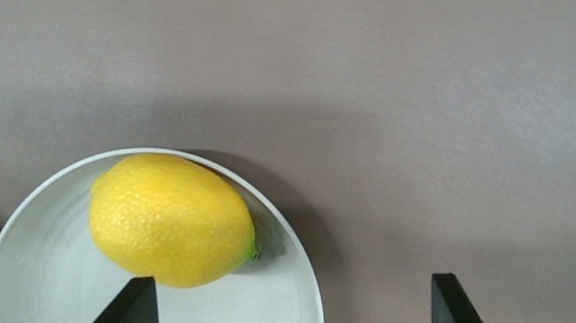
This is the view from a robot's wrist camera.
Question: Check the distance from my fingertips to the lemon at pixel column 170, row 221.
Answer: about 86 mm

